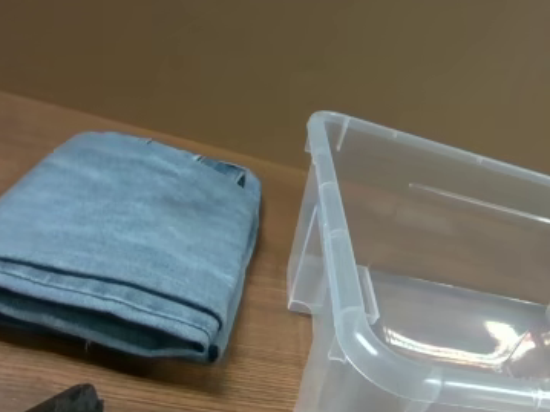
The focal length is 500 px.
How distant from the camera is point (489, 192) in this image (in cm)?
42.8

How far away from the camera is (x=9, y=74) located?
0.587 metres

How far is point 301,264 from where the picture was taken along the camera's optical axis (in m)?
0.379

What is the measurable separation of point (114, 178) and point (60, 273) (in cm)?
11.6

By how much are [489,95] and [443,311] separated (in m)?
0.281

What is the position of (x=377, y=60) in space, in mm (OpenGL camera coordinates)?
(115, 162, -553)

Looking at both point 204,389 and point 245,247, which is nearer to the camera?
point 204,389

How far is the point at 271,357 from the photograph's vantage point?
339 mm

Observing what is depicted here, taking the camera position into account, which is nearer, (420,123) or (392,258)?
(392,258)

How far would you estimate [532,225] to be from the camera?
437 millimetres

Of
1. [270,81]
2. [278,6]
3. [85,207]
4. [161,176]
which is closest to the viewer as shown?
[85,207]

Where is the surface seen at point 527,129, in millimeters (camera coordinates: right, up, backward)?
(311, 96, -581)

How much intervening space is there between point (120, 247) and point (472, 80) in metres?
0.432

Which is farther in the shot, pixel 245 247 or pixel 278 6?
pixel 278 6

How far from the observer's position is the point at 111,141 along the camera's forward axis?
0.448 m

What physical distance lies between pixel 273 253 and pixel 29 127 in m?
0.287

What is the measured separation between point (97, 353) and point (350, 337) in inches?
7.69

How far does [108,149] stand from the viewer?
43.6 cm

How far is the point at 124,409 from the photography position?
282 mm

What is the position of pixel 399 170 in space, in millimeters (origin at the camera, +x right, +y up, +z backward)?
(107, 30, -422)

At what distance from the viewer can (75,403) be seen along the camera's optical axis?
0.090 metres

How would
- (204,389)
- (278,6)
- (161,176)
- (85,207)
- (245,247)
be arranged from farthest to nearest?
1. (278,6)
2. (161,176)
3. (245,247)
4. (85,207)
5. (204,389)

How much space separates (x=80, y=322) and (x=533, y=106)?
0.533m
